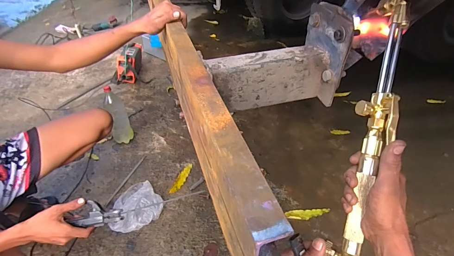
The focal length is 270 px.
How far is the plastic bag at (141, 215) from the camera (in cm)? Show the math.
Endpoints: (111, 230), (158, 193)
Actual span ≈ 23.0 cm
Span in the image = sqrt((158 - 111)^2 + (230 - 193)^2) = 60 px
Distance from the camera = focal length * actual span / span in the image = 270 * 23.0 / 60 = 103.5 cm
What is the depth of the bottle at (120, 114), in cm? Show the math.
Endpoints: (105, 86), (126, 143)
Actual span ≈ 29.4 cm
Span in the image = sqrt((126 - 105)^2 + (143 - 86)^2) = 61 px
Distance from the camera = focal length * actual span / span in the image = 270 * 29.4 / 61 = 130.1 cm
